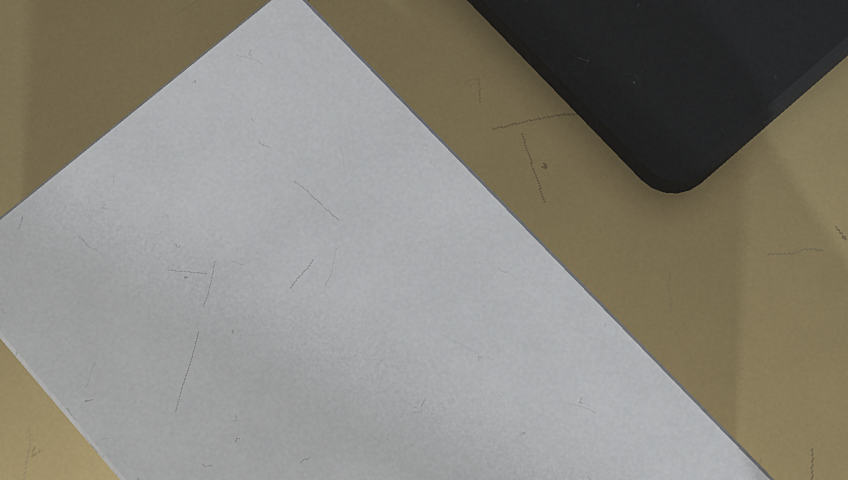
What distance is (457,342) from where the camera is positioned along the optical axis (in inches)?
10.18

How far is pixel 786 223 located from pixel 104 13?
16.2cm

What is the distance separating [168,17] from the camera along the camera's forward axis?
33.6 centimetres

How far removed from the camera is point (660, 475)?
25.2cm

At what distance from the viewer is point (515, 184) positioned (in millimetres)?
324

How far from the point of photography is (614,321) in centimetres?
26.0

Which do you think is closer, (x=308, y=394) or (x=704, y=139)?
(x=308, y=394)

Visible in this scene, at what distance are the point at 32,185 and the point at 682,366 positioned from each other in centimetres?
14.8

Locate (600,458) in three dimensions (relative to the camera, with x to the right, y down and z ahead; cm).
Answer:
(3.1, 3.8, 25.3)

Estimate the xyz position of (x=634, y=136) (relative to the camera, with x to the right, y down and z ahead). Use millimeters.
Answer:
(45, -22, 315)

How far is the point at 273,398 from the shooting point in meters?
0.26

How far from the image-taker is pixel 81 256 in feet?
0.86

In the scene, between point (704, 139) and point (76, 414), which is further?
point (704, 139)

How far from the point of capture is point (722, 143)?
1.031 ft

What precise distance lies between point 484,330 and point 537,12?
0.306 ft

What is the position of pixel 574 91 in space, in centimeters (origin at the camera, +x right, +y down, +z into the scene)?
(3.3, -3.3, 32.0)

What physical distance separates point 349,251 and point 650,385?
0.193ft

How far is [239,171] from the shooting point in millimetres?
268

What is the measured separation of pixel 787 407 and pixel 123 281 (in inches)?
5.62

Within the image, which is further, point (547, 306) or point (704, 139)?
point (704, 139)

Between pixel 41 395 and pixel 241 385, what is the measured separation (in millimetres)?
74
